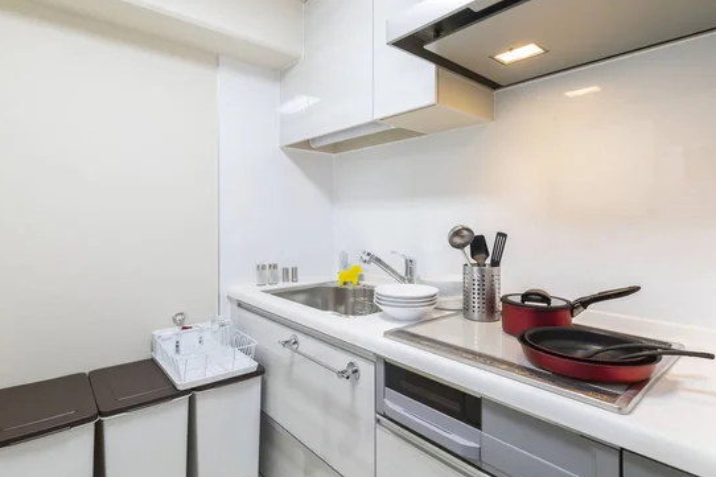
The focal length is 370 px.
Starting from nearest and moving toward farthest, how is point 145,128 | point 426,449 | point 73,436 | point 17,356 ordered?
point 426,449, point 73,436, point 17,356, point 145,128

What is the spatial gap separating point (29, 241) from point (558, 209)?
6.19 ft

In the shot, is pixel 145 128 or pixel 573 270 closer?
pixel 573 270

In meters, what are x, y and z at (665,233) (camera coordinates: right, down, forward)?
(0.86, -0.01, 1.06)

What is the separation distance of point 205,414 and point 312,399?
41 centimetres

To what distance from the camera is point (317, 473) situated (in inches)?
50.9

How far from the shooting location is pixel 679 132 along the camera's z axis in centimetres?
104

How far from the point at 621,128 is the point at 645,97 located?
10cm

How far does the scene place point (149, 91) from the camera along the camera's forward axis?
1587 millimetres

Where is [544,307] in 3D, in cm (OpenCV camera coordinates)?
(49, 18, 98)

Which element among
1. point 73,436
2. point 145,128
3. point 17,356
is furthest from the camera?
point 145,128

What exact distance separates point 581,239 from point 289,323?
104 centimetres

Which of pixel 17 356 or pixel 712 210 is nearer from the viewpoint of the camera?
pixel 712 210

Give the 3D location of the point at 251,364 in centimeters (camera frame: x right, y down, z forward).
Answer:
(-42, 50, 145)

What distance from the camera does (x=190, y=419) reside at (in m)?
1.35

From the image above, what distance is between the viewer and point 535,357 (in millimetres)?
776

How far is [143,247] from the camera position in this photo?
158 cm

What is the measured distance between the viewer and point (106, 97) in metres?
1.48

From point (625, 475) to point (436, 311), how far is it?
75 centimetres

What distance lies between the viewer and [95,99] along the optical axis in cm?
146

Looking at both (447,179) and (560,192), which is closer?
(560,192)

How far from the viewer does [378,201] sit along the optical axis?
191 cm

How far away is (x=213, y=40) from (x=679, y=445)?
1.95 meters
